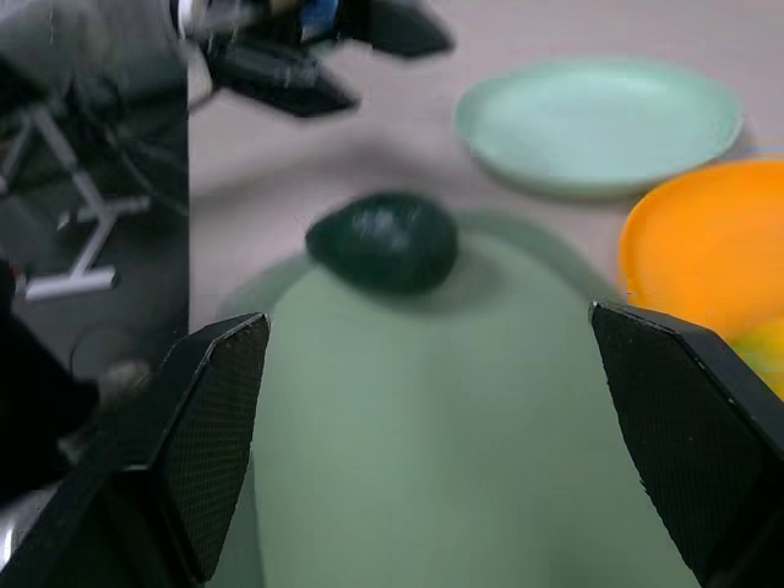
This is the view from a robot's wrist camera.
Q1. How wide is the avocado from the gripper's point of view? Answer in inches.
A1. 2.0 inches

Q2. At what distance from the camera does the avocado appear? Answer in inches.
A2. 9.2 inches

Q3. real length of the avocado? Answer in inches.
A3. 3.1 inches

